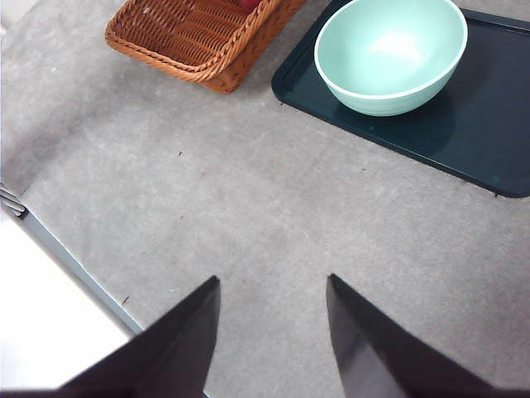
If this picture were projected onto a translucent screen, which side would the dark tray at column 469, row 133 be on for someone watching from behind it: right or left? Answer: Left
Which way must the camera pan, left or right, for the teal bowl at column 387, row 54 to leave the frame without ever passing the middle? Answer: Left
